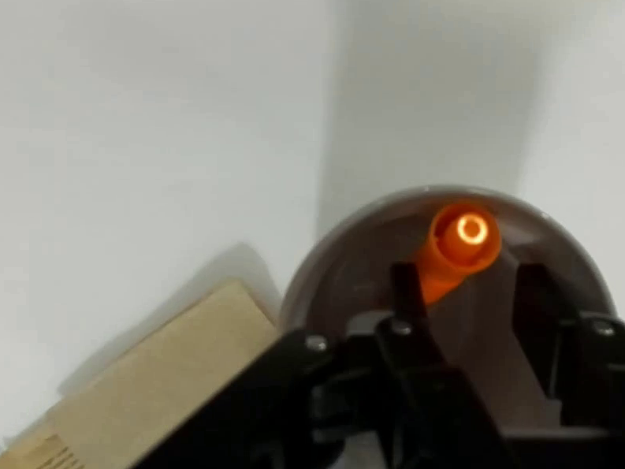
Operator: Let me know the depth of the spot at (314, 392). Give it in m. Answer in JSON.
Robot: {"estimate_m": 0.111}
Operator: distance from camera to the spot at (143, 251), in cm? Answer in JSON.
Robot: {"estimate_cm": 26.9}
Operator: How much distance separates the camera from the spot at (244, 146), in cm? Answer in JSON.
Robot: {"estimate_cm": 26.8}
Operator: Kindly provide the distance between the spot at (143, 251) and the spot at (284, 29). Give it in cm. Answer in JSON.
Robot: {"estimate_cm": 12.0}
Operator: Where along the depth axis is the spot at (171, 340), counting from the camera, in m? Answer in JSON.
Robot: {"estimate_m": 0.250}
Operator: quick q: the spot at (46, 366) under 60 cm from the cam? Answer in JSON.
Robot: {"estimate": true}
